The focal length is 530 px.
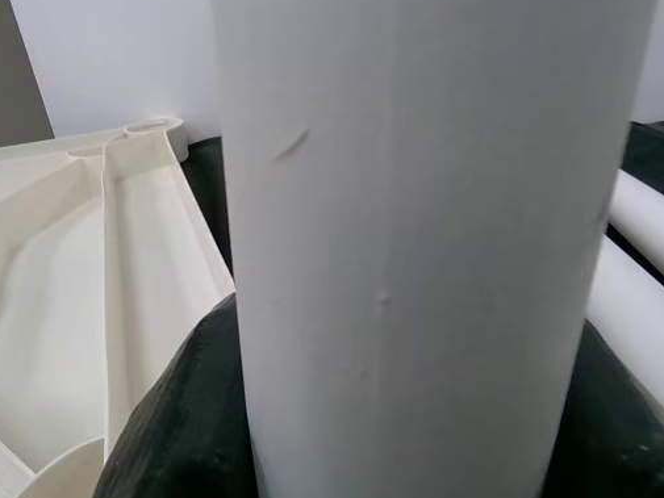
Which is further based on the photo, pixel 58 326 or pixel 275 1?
pixel 58 326

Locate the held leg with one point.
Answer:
(433, 227)

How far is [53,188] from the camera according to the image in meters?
0.463

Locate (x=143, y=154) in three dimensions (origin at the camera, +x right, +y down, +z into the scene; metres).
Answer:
(-0.191, -0.096, 0.540)

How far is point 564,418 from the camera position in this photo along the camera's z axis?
60mm

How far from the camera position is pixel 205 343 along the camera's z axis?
0.067 metres

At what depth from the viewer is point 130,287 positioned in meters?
0.316

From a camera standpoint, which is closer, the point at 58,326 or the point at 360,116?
the point at 360,116

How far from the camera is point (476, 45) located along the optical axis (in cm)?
4.8

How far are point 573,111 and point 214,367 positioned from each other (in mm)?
48

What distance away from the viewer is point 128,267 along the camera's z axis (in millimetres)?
342

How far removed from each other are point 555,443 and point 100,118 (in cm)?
56.1

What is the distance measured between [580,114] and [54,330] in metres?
0.297

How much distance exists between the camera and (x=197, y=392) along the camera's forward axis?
2.43 inches

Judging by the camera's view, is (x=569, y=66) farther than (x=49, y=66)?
No

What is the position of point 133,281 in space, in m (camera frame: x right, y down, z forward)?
(-0.121, 0.020, 0.323)

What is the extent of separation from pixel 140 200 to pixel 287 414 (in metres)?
0.442

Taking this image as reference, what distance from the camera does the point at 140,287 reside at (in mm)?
315
